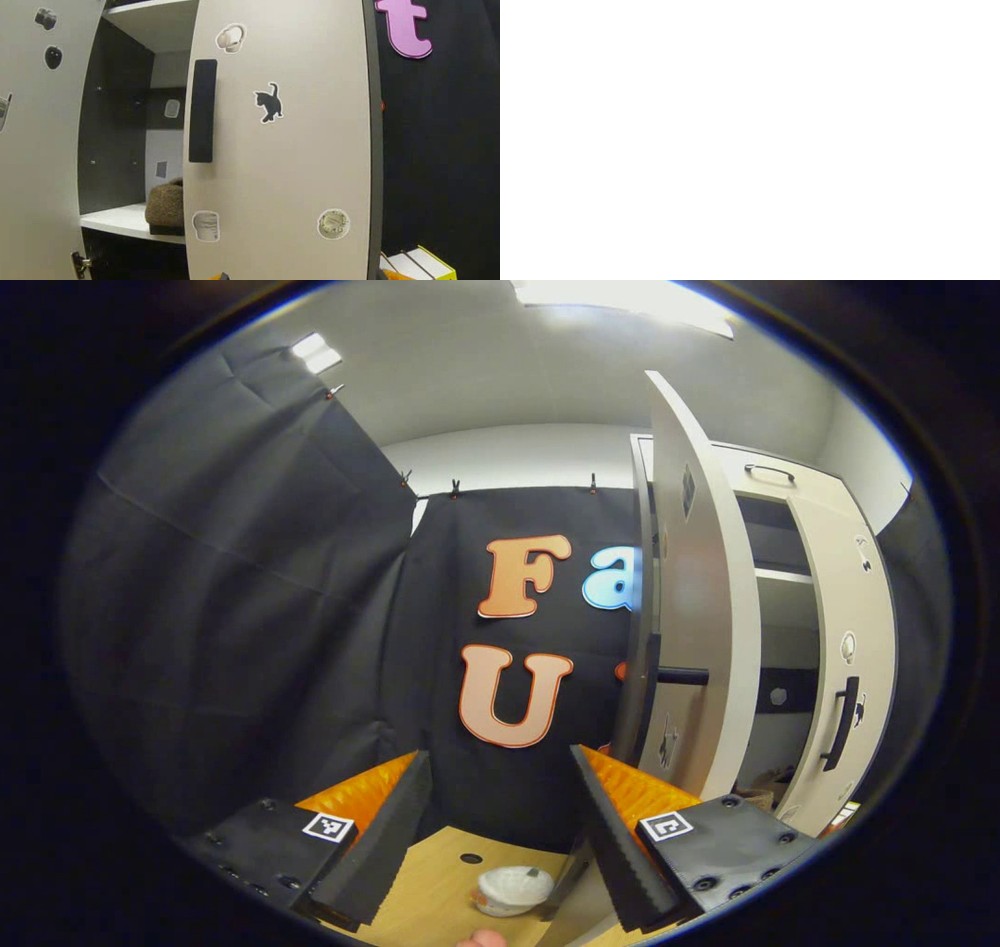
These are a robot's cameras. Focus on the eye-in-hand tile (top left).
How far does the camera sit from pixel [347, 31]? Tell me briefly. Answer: About 382 mm.
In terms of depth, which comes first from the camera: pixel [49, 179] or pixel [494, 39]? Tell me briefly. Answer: I'd say pixel [49, 179].
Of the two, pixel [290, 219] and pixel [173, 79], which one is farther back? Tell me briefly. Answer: That would be pixel [173, 79].
